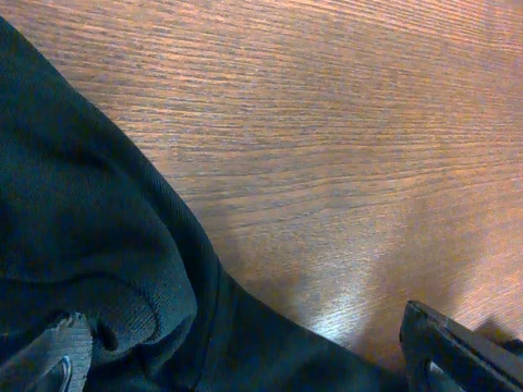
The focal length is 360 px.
1. Please state the horizontal and vertical adjustment that aligns the gripper's axis with the fabric at 49,229. (Unit: centimeters)
left by 6.2 centimetres, up by 1.4 centimetres
2. how far do I still have to push forward to be even with the fabric at 49,229
(Unit: centimeters)
2.4 centimetres
